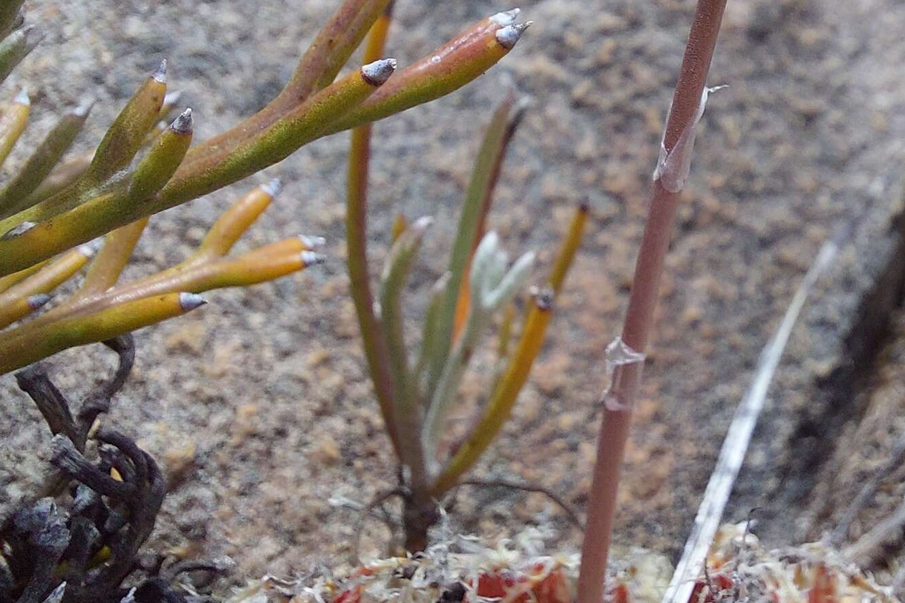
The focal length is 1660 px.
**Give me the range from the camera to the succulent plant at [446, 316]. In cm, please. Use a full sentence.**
The camera sees the succulent plant at [446, 316] at a depth of 15.7 centimeters.

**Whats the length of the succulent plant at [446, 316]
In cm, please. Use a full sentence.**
The overall length of the succulent plant at [446, 316] works out to 5.1 centimeters.

